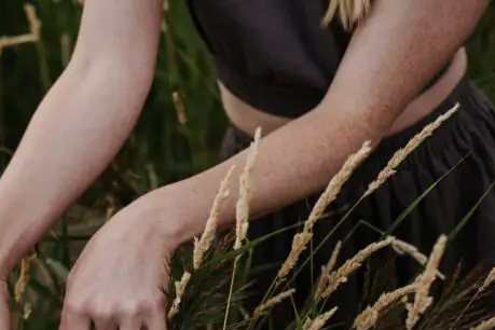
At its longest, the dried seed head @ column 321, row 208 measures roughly 12.5 centimeters.
